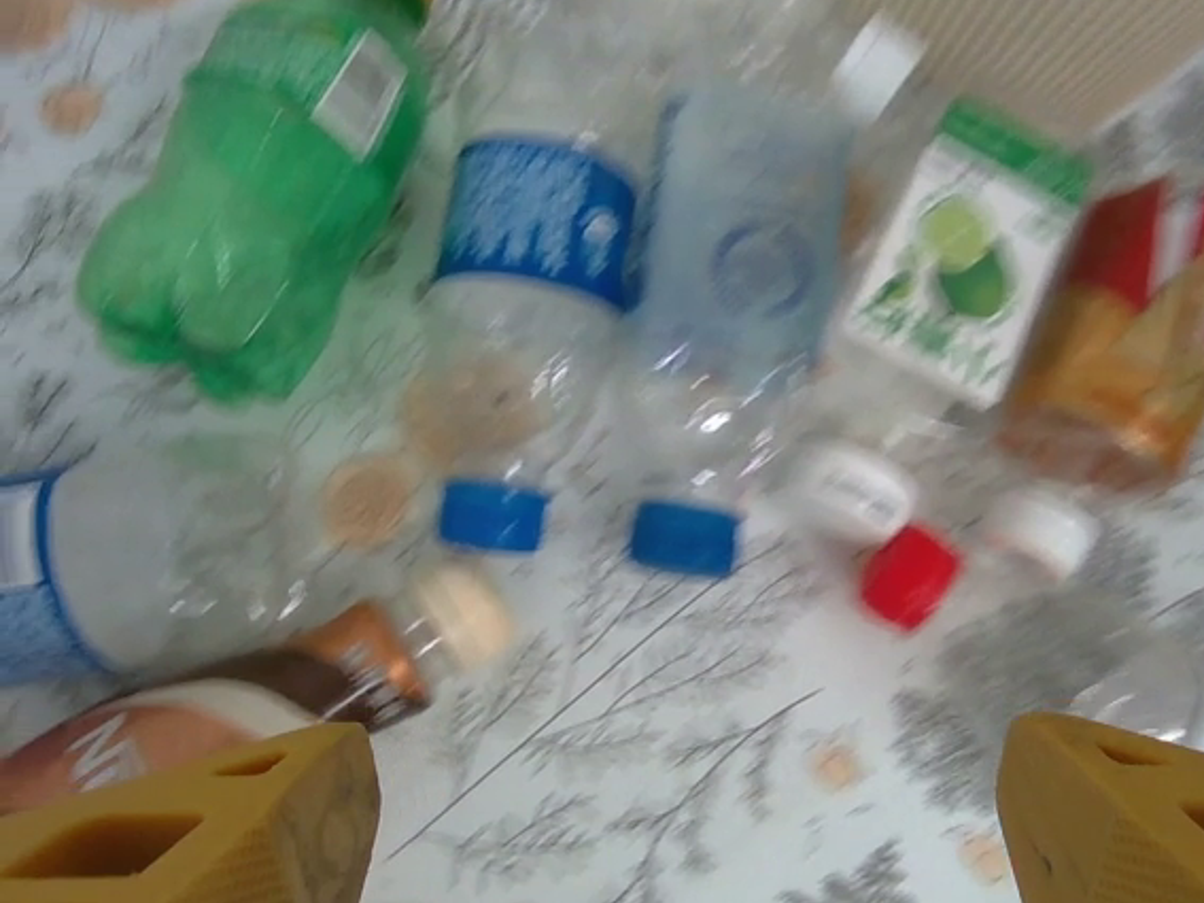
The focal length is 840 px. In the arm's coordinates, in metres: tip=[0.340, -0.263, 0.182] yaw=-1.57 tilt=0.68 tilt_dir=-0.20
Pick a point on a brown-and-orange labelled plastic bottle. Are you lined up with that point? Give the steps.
Brown-and-orange labelled plastic bottle: at (366, 670)
Going straight down, the gripper lands at: (602, 681)
Gap right in the picture ≈ -0.063 m
Gap up in the picture ≈ 0.005 m
Picture right, in the arm's axes = (cos(yaw), sin(yaw)) = (cos(-1.57), sin(-1.57)) = (0.001, -1.000)
Picture up, in the arm's axes = (-sin(yaw), cos(yaw)) = (1.000, 0.001)
Move = gap right × picture right + gap up × picture up = -0.063 × (0.001, -1.000) + 0.005 × (1.000, 0.001) = (0.005, 0.063) m
New position = tip + move = (0.340, -0.263) + (0.005, 0.063) = (0.345, -0.200) m
Length of the move = √(0.005² + 0.063²) = 0.063 m
Lined up (within 0.02 m)? 0.063 ≥ 0.02, so no
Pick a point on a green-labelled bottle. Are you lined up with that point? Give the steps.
Green-labelled bottle: at (219, 273)
Going straight down, the gripper lands at: (602, 681)
Gap right in the picture ≈ -0.098 m
Gap up in the picture ≈ 0.102 m
Picture right, in the arm's axes = (cos(yaw), sin(yaw)) = (cos(-1.57), sin(-1.57)) = (0.001, -1.000)
Picture up, in the arm's axes = (-sin(yaw), cos(yaw)) = (1.000, 0.001)
Move = gap right × picture right + gap up × picture up = -0.098 × (0.001, -1.000) + 0.102 × (1.000, 0.001) = (0.102, 0.098) m
New position = tip + move = (0.340, -0.263) + (0.102, 0.098) = (0.442, -0.165) m
Length of the move = √(0.102² + 0.098²) = 0.141 m
Lined up (within 0.02 m)? 0.141 ≥ 0.02, so no
